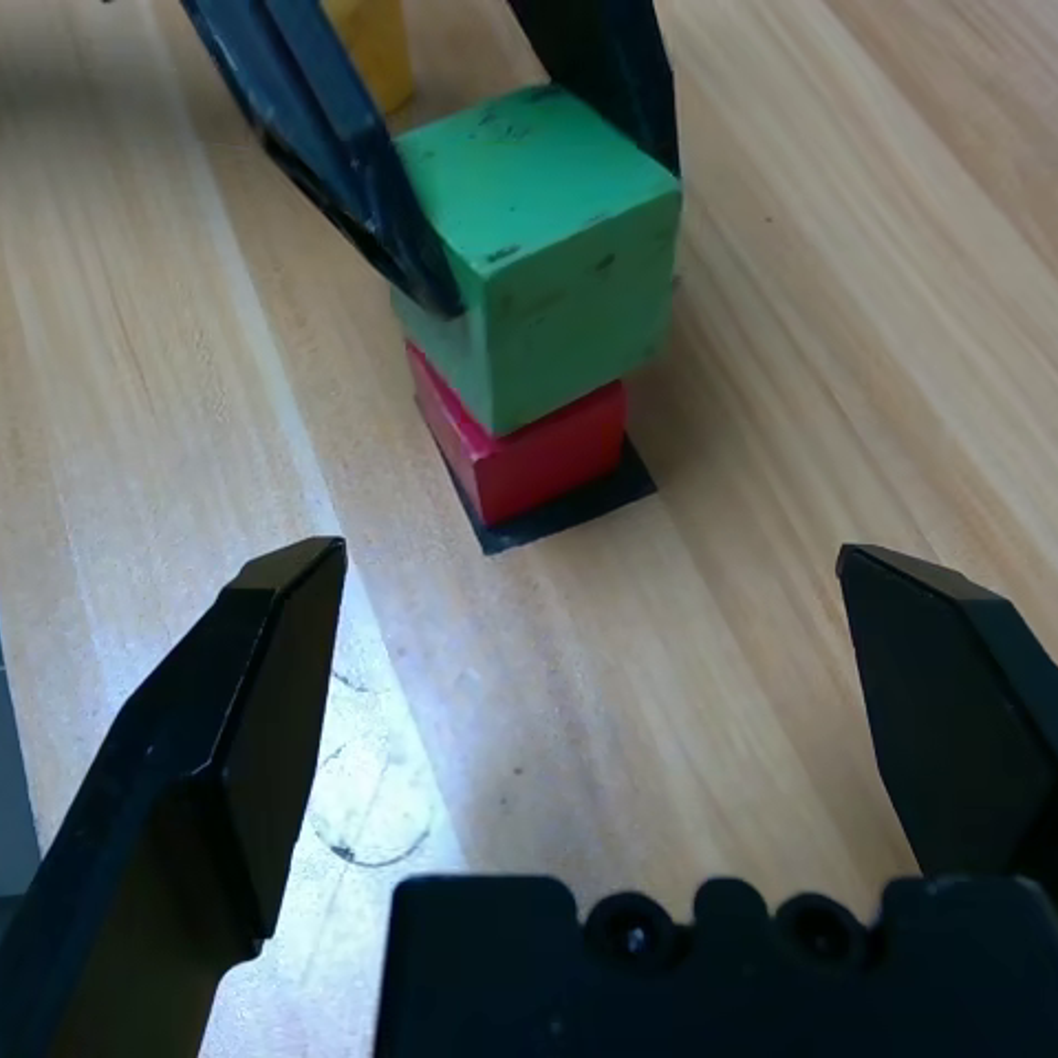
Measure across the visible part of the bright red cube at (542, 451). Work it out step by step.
Actual size ≈ 4.9 cm
Edges: (431, 430), (615, 466)
Size in pixels = sqrt((615 - 431)^2 + (466 - 430)^2) = 187 px
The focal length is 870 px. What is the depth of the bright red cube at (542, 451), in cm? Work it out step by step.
Depth = focal length * actual size / size in pixels = 870 * 4.9 / 187 = 22.8 cm
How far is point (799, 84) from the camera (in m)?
0.29
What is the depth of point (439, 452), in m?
0.24
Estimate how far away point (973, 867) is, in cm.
9.2
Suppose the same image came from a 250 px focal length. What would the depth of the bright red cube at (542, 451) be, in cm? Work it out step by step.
Depth = focal length * actual size / size in pixels = 250 * 4.9 / 187 = 6.6 cm
